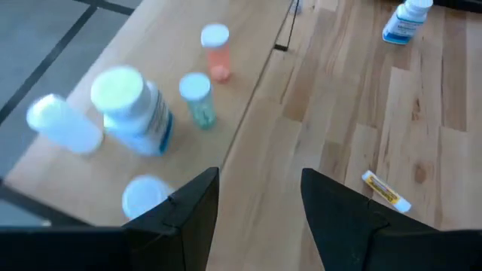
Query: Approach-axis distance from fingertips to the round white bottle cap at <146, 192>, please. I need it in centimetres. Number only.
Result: 4.9
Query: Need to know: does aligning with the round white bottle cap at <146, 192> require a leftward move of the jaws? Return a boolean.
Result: true
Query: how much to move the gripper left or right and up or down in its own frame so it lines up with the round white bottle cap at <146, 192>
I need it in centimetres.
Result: 7.7 left; 3.8 down
